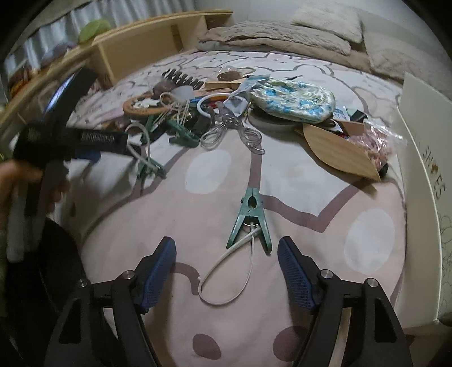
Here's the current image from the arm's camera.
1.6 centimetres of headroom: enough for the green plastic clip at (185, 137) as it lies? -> no
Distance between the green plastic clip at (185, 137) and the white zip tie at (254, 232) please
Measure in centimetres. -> roughly 14.8 centimetres
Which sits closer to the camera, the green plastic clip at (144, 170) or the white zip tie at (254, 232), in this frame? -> the white zip tie
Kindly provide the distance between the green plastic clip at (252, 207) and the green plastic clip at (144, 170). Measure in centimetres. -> roughly 14.0 centimetres
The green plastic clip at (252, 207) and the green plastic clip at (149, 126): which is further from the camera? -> the green plastic clip at (149, 126)
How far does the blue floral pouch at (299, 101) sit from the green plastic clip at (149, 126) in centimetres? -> roughly 21.9 centimetres
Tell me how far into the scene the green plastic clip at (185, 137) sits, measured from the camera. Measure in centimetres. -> roughly 20.7 centimetres
